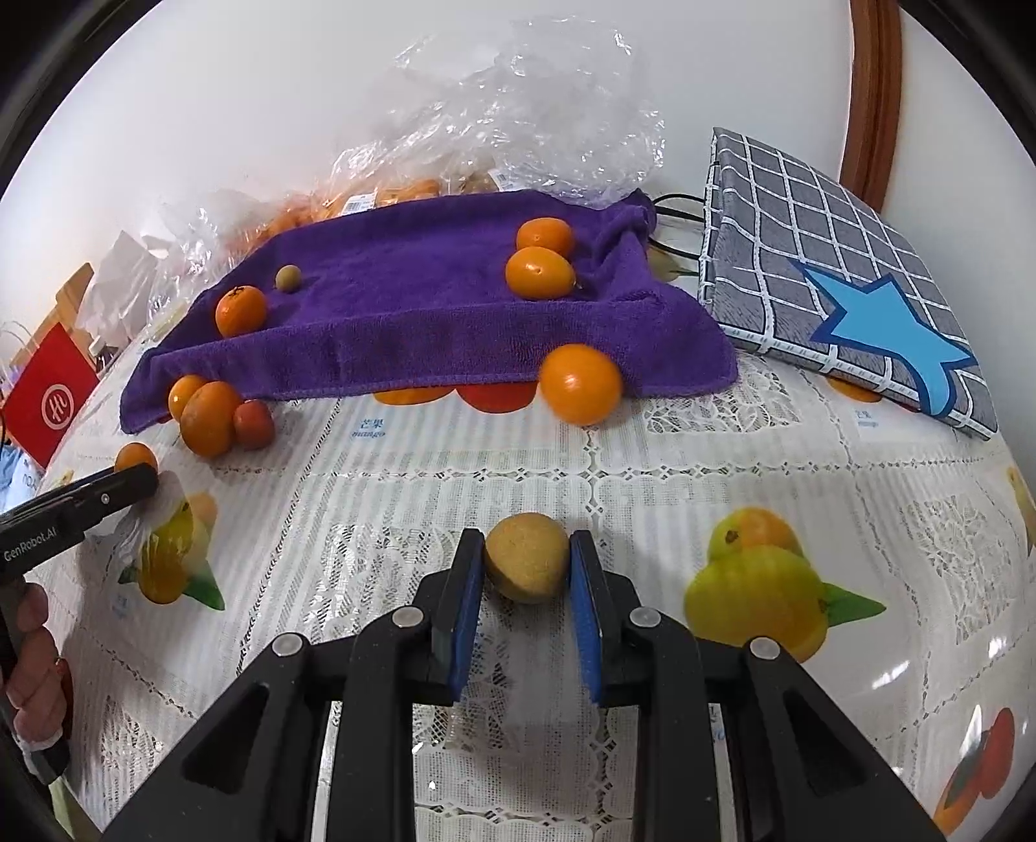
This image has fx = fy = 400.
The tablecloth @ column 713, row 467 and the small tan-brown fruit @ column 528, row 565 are 8.6 centimeters apart.
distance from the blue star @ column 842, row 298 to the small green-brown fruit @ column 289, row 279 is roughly 41.5 centimeters
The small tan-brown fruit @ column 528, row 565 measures 2.4 centimeters across.
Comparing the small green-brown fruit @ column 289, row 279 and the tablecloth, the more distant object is the small green-brown fruit.
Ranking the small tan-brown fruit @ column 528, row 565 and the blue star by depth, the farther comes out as the blue star.
